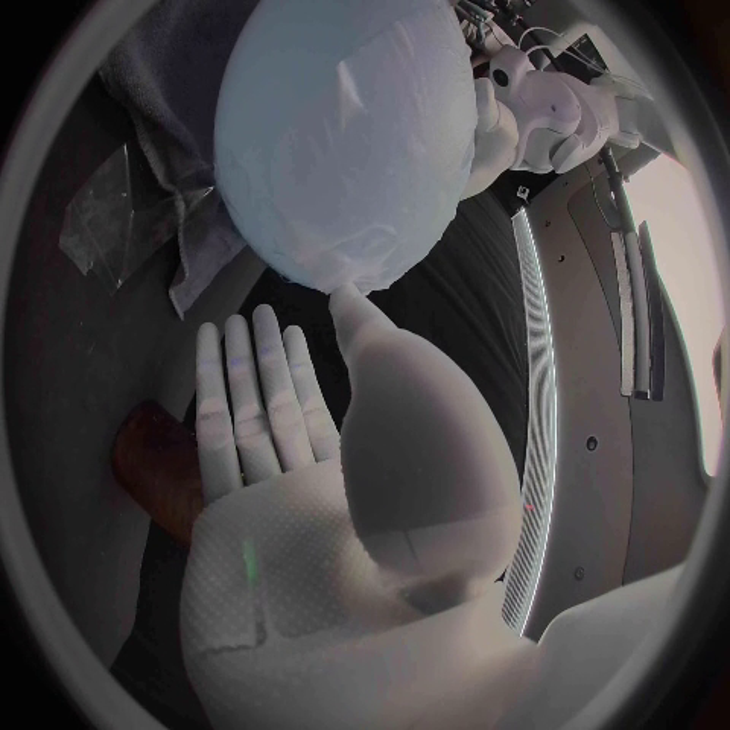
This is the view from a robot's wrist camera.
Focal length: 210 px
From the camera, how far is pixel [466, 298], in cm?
Approx. 99.8 cm

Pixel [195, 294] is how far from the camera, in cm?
Approx. 16.4 cm

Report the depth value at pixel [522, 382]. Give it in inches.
Approx. 41.7 in

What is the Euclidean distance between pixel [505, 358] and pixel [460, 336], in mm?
Approx. 412 mm

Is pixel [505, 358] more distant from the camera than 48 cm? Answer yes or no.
Yes

